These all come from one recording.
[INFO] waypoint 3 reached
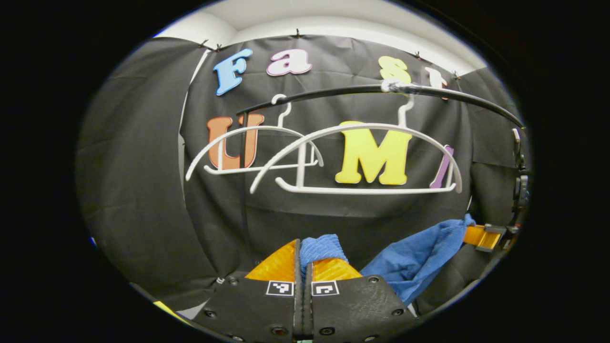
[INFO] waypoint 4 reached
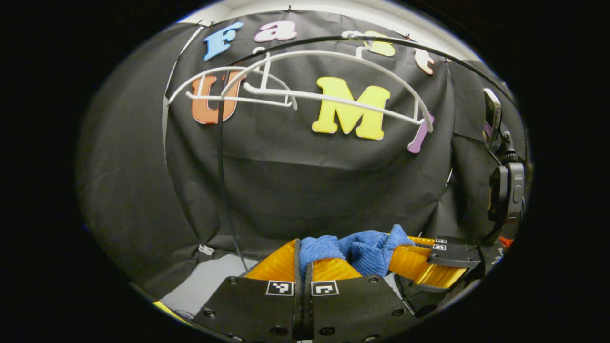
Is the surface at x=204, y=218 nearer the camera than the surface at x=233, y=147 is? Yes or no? no
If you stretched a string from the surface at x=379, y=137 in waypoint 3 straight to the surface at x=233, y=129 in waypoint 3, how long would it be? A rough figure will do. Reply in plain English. Straight-line distance, the surface at x=379, y=137 in waypoint 3 to the surface at x=233, y=129 in waypoint 3: 0.64 m.
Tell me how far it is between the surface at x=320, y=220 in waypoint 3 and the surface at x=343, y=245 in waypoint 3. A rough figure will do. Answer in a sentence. As the crow flies, the surface at x=320, y=220 in waypoint 3 to the surface at x=343, y=245 in waypoint 3 is 0.18 m.
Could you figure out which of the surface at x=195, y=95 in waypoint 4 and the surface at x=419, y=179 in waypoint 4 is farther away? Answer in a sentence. Measured from the camera, the farther of the surface at x=195, y=95 in waypoint 4 and the surface at x=419, y=179 in waypoint 4 is the surface at x=419, y=179 in waypoint 4.
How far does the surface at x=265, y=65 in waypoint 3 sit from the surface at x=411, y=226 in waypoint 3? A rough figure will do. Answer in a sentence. As the crow flies, the surface at x=411, y=226 in waypoint 3 to the surface at x=265, y=65 in waypoint 3 is 1.17 m.
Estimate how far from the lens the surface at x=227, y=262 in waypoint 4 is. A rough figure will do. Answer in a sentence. The range from the camera to the surface at x=227, y=262 in waypoint 4 is 0.74 m.
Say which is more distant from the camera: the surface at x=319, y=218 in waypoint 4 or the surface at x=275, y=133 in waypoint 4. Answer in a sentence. Looking at the surface at x=319, y=218 in waypoint 4 and the surface at x=275, y=133 in waypoint 4, the one further back is the surface at x=319, y=218 in waypoint 4.
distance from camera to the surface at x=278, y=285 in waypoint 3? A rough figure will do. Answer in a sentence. Seen from the camera, the surface at x=278, y=285 in waypoint 3 lies at a depth of 0.06 m.
